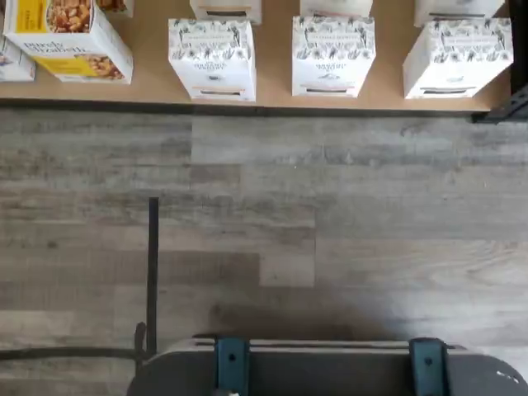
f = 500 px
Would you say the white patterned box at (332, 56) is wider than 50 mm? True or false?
true

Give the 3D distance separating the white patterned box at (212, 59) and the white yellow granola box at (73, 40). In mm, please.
210 mm

